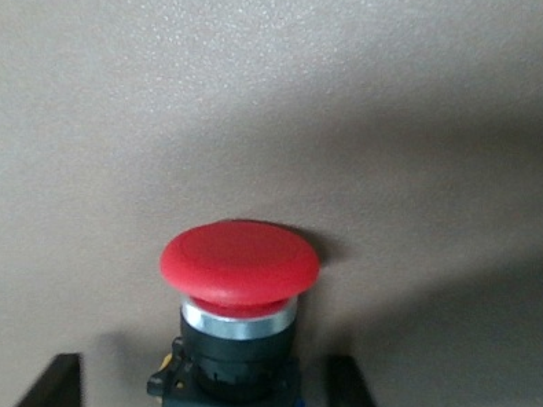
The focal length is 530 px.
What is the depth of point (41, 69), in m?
0.15
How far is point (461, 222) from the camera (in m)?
0.13
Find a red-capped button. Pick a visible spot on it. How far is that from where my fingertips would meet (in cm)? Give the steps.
Where the fingertips would meet: pixel (204, 376), depth: about 16.4 cm
Red-capped button: pixel (241, 268), depth: about 12.6 cm
Forward = object depth - fingertip depth = 12.6 - 16.4 = -3.8 cm
Right of the fingertips: about 1.1 cm
Down from the fingertips: about -4.0 cm
Straight-line distance = sqrt(forward^2 + right^2 + down^2) = sqrt((-3.8)^2 + 1.1^2 + (-4.0)^2) = 5.6 cm
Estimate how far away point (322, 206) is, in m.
0.14
